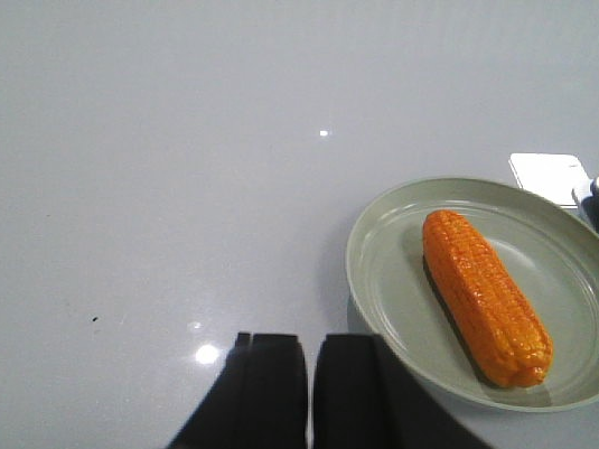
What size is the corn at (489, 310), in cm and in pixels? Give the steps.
Physical span ≈ 13.4 cm
Edge pixels: (430, 213), (534, 384)
Span in pixels = √((534 - 430)² + (384 - 213)²) = 200 px
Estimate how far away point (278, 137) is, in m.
0.50
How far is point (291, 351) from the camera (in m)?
0.10
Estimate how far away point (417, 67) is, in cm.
60.2
